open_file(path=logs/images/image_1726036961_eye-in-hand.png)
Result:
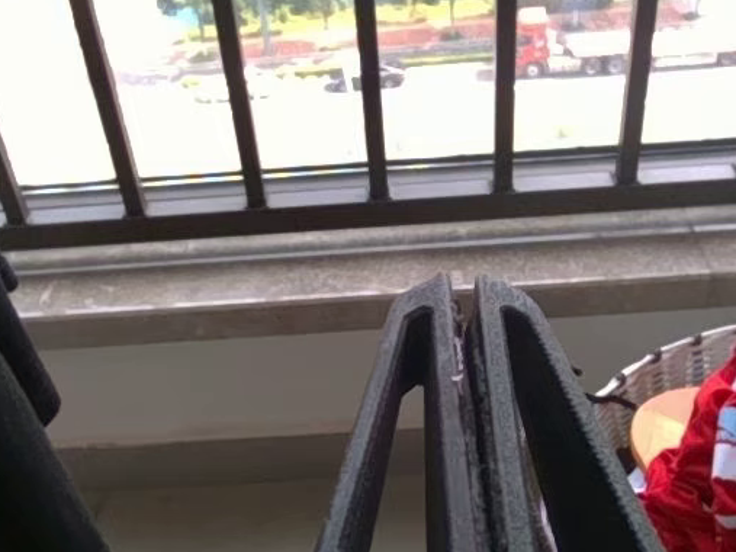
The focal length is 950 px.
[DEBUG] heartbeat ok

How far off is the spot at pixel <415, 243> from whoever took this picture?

Around 99.3 centimeters.

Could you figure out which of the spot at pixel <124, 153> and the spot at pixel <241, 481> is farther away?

The spot at pixel <241, 481>.

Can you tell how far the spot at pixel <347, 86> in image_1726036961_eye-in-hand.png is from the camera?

Around 95.2 centimeters.

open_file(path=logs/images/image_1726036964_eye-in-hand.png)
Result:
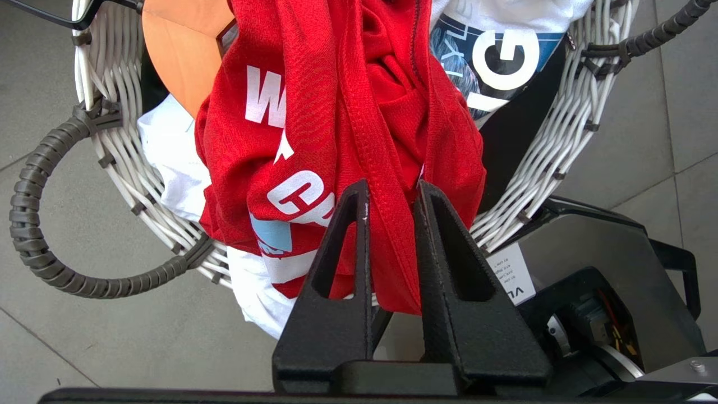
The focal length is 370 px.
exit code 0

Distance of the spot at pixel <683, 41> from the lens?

Around 61.8 centimeters.

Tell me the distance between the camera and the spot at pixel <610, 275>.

Around 47.3 centimeters.

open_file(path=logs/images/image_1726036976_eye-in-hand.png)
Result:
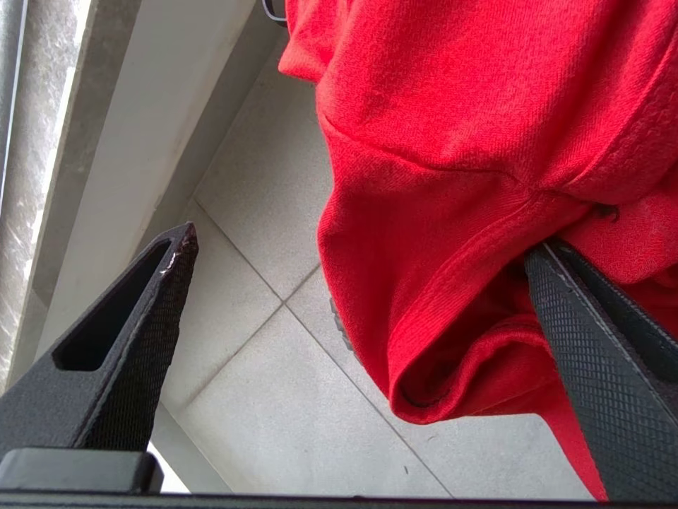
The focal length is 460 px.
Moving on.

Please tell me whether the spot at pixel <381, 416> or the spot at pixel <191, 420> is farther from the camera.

The spot at pixel <191, 420>.

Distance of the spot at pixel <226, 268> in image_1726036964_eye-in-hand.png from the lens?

Around 29.9 centimeters.

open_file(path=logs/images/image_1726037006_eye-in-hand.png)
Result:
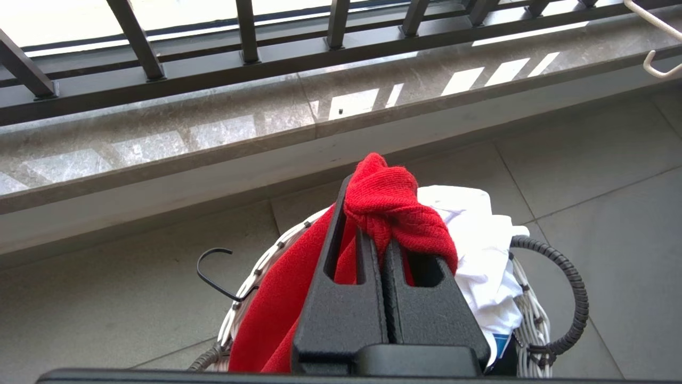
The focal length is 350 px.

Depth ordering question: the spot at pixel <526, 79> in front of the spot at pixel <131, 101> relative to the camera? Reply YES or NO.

NO.

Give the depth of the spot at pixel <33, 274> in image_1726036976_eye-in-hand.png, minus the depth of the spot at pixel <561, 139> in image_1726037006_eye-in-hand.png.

-34.1 centimeters.

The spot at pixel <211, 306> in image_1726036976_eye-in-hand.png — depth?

Around 87.5 centimeters.

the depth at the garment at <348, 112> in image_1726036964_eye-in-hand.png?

Around 15.1 centimeters.

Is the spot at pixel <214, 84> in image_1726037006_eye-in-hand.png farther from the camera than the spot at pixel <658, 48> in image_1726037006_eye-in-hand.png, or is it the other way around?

The spot at pixel <658, 48> in image_1726037006_eye-in-hand.png.

